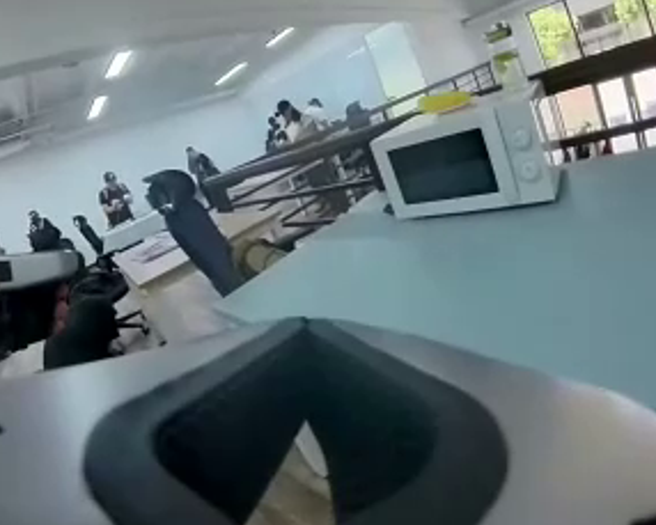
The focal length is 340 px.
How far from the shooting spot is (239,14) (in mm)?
2422

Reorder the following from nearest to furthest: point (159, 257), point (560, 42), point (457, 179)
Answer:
1. point (457, 179)
2. point (159, 257)
3. point (560, 42)

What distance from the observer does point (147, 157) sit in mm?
5862

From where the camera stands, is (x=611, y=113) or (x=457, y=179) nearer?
(x=457, y=179)

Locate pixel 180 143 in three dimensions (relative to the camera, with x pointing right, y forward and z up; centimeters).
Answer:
(-286.3, 603.5, 215.2)

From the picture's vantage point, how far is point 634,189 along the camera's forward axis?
0.589 metres

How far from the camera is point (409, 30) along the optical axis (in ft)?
14.889

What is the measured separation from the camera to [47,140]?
191.25 inches

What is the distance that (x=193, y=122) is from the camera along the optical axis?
605.9 cm

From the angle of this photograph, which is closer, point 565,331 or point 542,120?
point 565,331

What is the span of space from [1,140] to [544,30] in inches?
415.18

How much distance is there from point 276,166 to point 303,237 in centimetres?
46.9

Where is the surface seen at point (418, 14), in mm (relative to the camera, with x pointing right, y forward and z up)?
(1517, 4427, 3796)

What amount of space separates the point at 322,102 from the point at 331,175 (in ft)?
8.947

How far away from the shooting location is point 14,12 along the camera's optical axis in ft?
4.312

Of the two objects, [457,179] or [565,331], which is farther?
[457,179]

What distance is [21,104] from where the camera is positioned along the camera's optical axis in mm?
4339

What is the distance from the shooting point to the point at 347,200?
12.849 feet

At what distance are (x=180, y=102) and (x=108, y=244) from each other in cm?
330.3

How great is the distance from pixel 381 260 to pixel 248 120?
6337 mm

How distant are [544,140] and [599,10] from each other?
7299mm

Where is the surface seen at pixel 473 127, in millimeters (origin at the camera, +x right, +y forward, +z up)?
(335, 708, 287)

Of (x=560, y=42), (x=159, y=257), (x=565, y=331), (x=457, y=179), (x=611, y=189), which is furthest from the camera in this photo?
(x=560, y=42)
